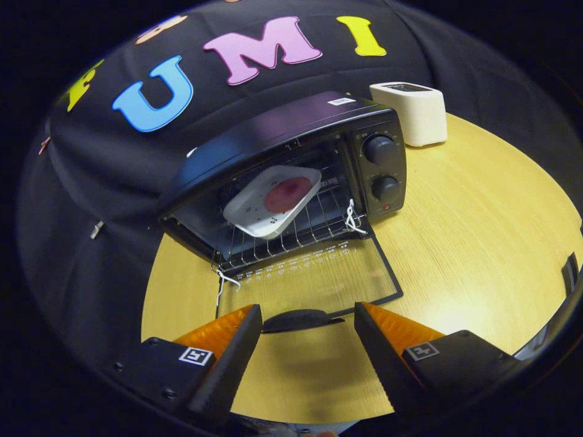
farther item, the toaster oven at pixel <271, 138> vs the white toaster at pixel <413, 112> - The white toaster.
measured distance the white tray at pixel <254, 212> to the toaster oven at pixel <271, 138> - 14.3 cm.
depth reading for pixel <341, 365> - 16.8 cm.
closer to viewer the white tray at pixel <254, 212> vs pixel <296, 335> - Pixel <296, 335>.
pixel <307, 366> vs pixel <228, 340> nearer - Pixel <228, 340>.
pixel <402, 119>/pixel <178, 238> closer to camera - Pixel <178, 238>.
pixel <436, 118> distance from viewpoint - 28.7 cm.
